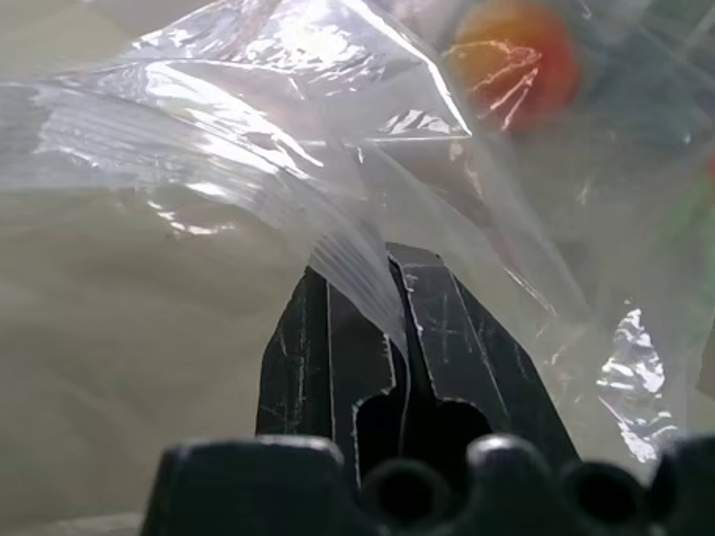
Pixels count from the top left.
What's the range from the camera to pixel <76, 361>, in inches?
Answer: 5.5 in or so.
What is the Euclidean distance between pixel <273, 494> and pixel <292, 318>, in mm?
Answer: 23 mm or so.
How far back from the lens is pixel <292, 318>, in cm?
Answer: 7.5 cm from the camera.
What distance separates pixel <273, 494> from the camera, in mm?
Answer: Pixel <273, 494> sits about 57 mm away.
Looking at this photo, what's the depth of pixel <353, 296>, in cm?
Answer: It's roughly 7.7 cm from the lens.
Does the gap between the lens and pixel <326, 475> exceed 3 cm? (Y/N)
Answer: Y
